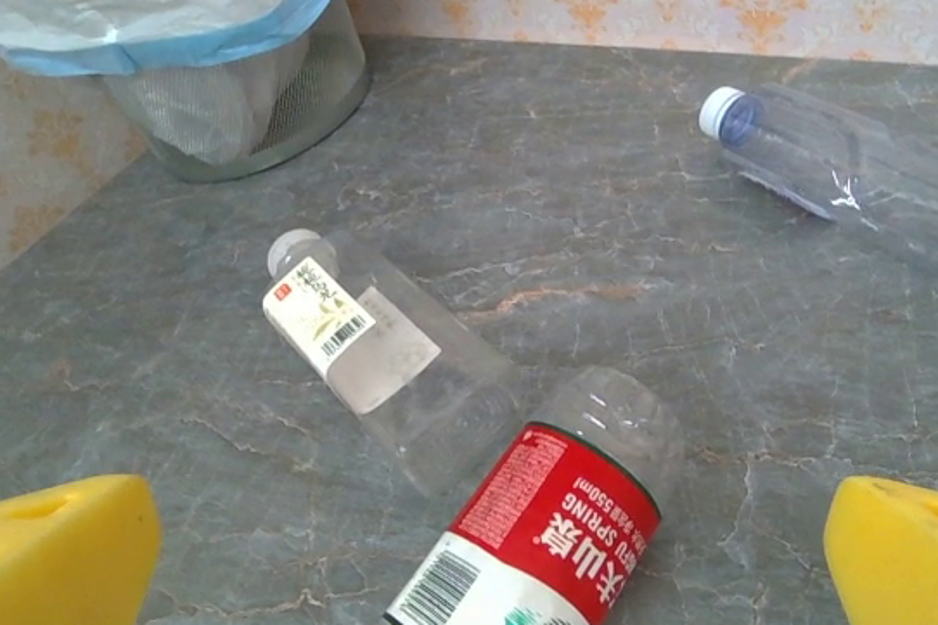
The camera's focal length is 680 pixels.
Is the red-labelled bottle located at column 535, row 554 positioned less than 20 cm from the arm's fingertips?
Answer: yes
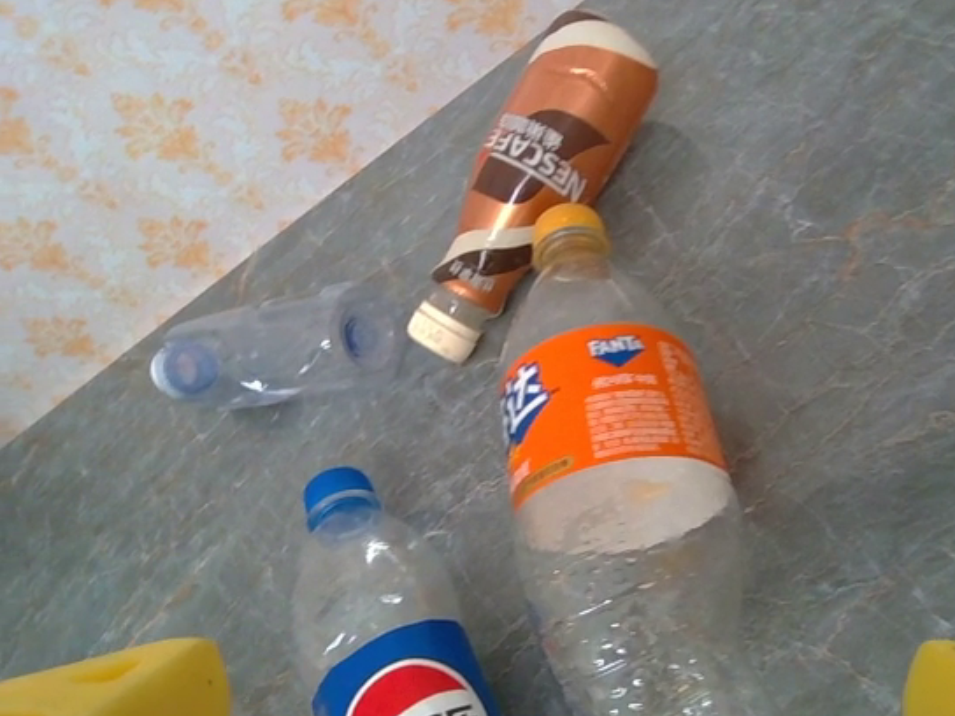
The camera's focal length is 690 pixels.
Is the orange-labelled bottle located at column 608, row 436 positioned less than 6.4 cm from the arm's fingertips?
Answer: no
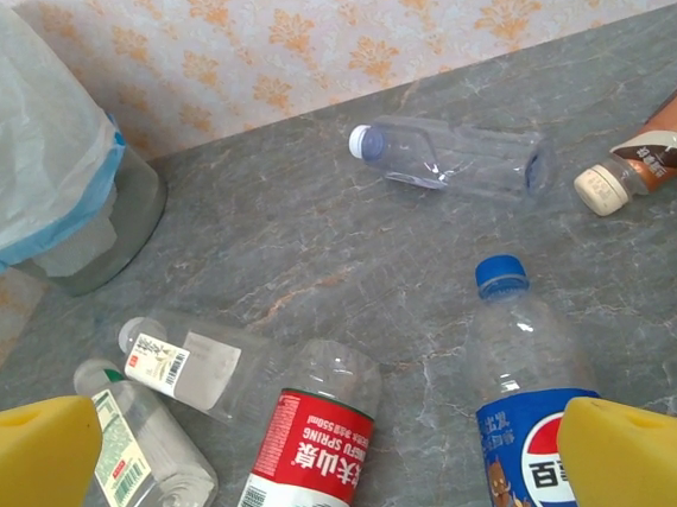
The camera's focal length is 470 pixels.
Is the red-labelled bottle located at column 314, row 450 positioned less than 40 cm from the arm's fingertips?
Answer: yes
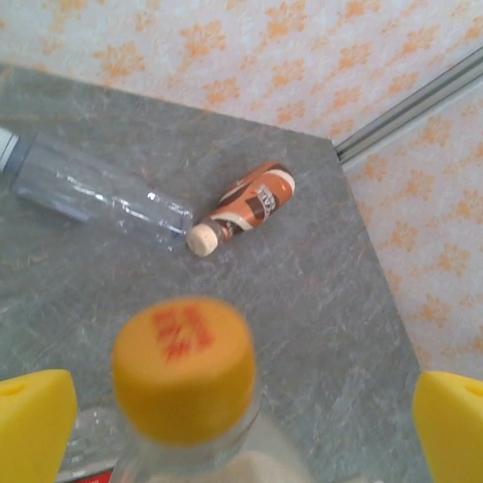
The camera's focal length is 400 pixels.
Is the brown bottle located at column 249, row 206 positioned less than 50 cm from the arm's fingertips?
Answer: yes
